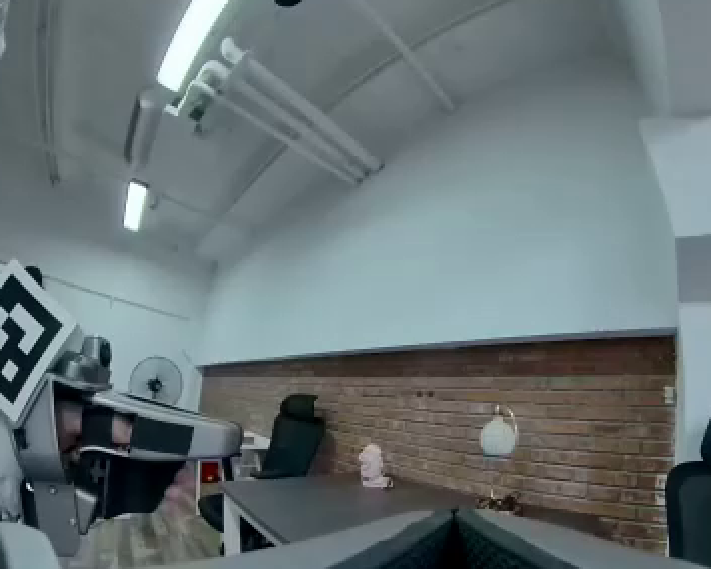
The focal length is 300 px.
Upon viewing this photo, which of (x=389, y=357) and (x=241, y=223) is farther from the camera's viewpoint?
(x=241, y=223)

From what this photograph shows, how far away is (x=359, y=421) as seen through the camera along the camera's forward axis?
1.679m

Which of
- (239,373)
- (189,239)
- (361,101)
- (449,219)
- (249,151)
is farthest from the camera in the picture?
(189,239)

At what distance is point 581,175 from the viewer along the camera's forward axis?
3.482 ft

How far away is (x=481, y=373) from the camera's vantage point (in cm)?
119.9

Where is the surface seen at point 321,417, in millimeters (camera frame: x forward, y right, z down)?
(1831, -245, 810)

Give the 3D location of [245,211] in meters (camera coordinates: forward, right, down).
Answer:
(3.849, -1.324, -0.883)

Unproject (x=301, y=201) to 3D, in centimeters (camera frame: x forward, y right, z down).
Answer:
(332.0, -56.7, -85.3)

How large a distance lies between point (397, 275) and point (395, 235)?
28.9cm

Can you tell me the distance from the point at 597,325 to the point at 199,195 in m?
4.232

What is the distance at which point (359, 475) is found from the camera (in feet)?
4.317

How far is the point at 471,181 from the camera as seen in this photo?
154.7 centimetres

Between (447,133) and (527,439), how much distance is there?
1.883 meters

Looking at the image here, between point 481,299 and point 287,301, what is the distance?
71.16 inches

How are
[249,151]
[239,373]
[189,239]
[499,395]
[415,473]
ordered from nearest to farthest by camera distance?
[499,395] → [415,473] → [249,151] → [239,373] → [189,239]

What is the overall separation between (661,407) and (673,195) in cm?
70.5

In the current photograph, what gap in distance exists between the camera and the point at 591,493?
25.54 inches

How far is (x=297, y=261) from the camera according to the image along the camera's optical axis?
2780mm

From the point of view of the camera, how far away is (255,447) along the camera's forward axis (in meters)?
1.963

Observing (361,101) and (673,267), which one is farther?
(361,101)

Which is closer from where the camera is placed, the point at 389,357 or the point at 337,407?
the point at 389,357

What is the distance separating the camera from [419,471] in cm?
123.8

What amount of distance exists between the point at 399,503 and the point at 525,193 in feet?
4.649
